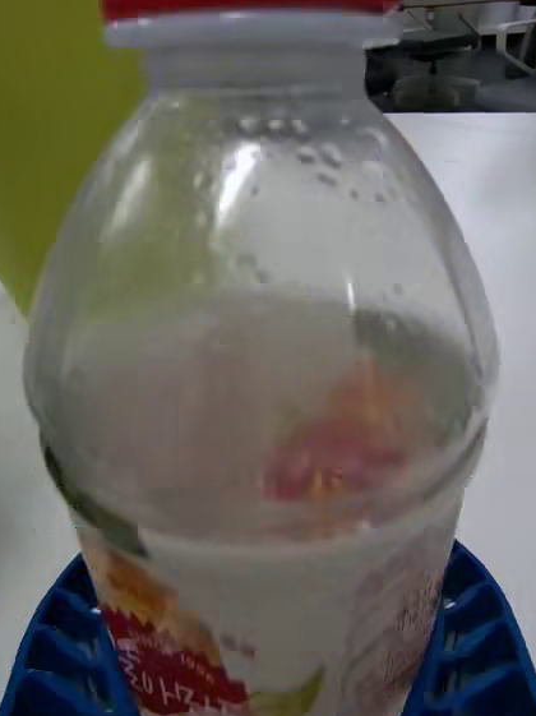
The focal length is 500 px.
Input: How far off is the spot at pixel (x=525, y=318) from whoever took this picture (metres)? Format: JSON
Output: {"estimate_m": 0.311}
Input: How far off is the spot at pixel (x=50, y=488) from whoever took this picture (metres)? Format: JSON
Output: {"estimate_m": 0.251}
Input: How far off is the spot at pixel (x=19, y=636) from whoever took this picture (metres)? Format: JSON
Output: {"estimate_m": 0.195}
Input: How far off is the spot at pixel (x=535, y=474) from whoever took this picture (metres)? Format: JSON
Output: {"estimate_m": 0.225}
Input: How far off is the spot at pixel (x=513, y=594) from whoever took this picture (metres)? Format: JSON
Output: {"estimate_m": 0.186}
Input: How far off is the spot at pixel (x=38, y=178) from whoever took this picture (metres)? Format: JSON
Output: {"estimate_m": 0.276}
